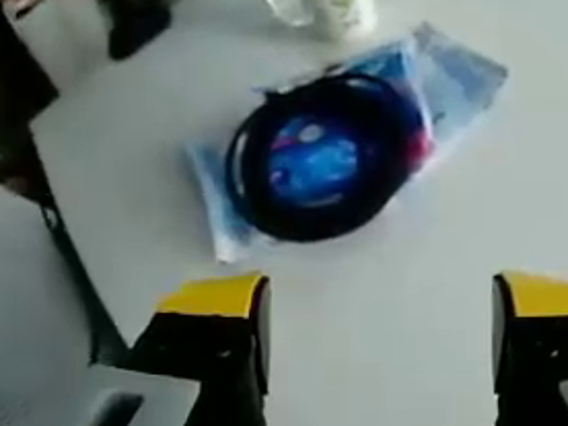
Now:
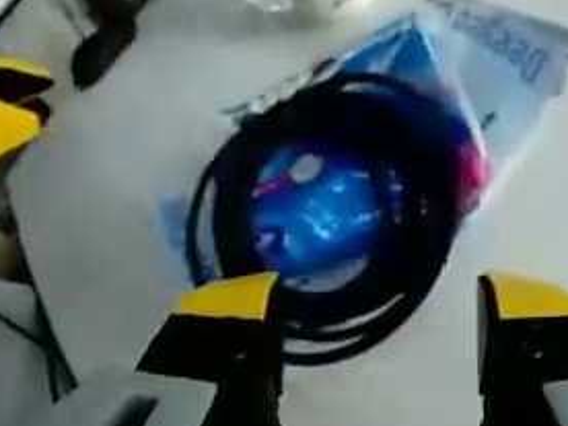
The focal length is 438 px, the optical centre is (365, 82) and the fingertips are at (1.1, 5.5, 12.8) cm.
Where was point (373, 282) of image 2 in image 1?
[344, 208]
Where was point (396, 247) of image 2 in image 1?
[362, 189]
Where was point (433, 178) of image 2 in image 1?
[395, 148]
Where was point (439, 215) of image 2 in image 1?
[394, 172]
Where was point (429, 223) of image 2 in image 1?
[387, 176]
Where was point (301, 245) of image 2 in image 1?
[301, 182]
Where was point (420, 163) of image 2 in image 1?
[388, 138]
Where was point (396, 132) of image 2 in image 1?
[378, 115]
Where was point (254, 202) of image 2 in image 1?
[272, 151]
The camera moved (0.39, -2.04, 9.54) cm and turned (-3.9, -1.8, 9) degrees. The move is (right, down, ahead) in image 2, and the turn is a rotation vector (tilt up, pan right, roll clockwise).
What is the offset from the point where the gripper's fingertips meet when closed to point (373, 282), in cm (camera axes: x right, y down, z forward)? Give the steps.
Match in image 1: (344, 208)
Lens distortion: too large to triangulate
Depth ~ 14.7 cm
Right of the camera ~ 0.3 cm
Down from the camera ~ 7.3 cm
From the fingertips = (right, down, depth) - fingertips = (0.3, 7.3, 14.7) - (1.1, 5.5, 12.8) = (-0.8, 1.8, 1.9) cm
Would closing now pinch that exact spot? no
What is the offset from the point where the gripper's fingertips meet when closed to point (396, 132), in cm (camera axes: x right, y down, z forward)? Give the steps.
Match in image 1: (378, 115)
Lens distortion: small
With the camera's turn undone = (378, 115) rotated by (3.9, 1.8, -9) degrees = (394, 82)
Parallax in y = 82 - 132 = -50 px
Pixels from centre = 82 - 82 = 0 px
Depth = (focal length * move down - pixels from centre * move ahead) / parallax = (438 * (-2.04) - 0 * 9.54) / (-50) = (-893.52 - 0) / (-50) = -893.52 / (-50) = 17.9 cm
Right of the camera = (x - centre x) * depth / focal length = (396 - 365) * 17.9 / 438 = 1.3 cm
Down from the camera = (y - centre y) * depth / focal length = (132 - 82) * 17.9 / 438 = 2.0 cm
From the fingertips = (right, down, depth) - fingertips = (1.3, 2.0, 17.9) - (1.1, 5.5, 12.8) = (0.2, -3.5, 5.1) cm
Would closing now pinch that exact spot? no
